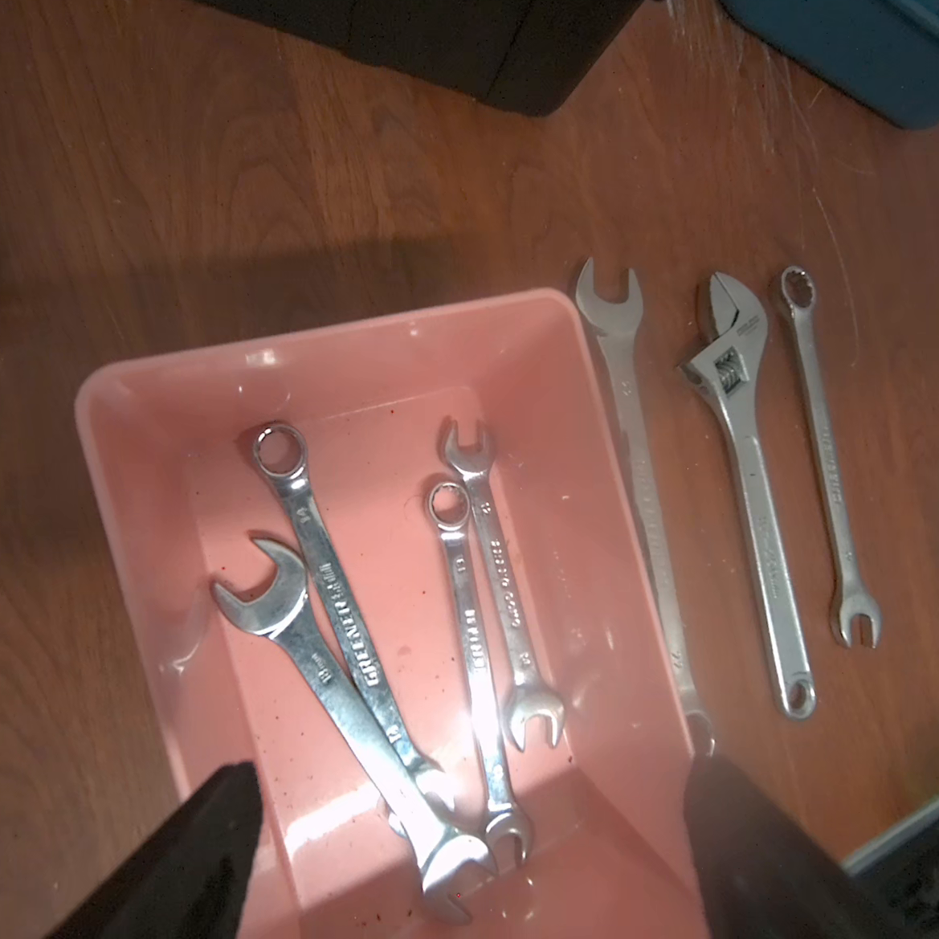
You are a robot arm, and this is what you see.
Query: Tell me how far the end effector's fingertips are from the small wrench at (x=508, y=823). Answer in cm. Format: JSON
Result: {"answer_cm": 18.6}
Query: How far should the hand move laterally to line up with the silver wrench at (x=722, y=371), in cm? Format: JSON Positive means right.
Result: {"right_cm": 14.1}
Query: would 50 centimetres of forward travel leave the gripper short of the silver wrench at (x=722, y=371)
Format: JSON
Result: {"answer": false}
